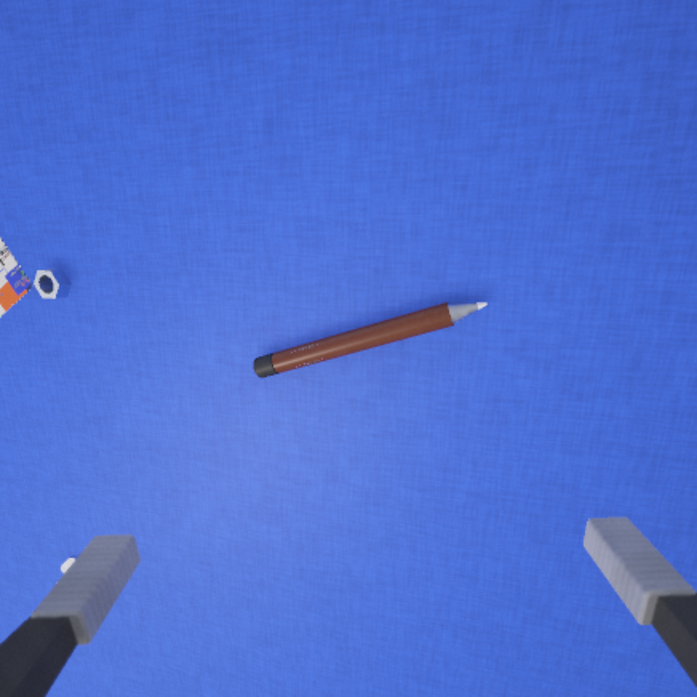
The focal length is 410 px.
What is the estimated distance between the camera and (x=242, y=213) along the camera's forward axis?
0.846 feet

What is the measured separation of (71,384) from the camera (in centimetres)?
32.5

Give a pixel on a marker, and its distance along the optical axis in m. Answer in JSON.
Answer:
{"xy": [365, 338], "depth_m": 0.241}

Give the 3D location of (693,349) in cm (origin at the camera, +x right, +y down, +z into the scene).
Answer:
(17.8, 0.1, 21.2)

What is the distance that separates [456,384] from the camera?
248 millimetres

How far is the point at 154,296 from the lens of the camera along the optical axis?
0.288 metres

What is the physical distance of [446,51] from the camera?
211mm

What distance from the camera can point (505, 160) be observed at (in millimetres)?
215

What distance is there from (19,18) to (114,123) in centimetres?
8.5

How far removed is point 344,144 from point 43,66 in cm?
20.3

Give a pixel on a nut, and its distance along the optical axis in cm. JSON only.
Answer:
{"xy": [48, 283], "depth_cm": 30.4}

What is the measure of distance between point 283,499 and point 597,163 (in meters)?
0.279

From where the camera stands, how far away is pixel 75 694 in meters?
0.422

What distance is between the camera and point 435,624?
0.953ft

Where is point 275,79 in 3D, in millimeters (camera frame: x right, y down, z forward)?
(-41, -149, 235)
